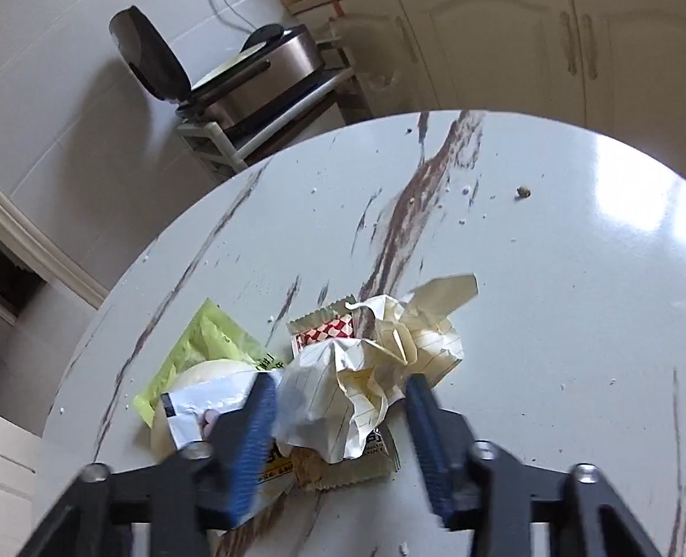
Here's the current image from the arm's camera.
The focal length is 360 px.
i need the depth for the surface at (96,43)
57.0 centimetres.
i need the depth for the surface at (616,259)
12.1 centimetres.
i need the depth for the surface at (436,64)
72.7 centimetres.
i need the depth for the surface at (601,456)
8.3 centimetres.
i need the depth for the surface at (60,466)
18.8 centimetres.
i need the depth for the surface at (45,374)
160.2 centimetres.
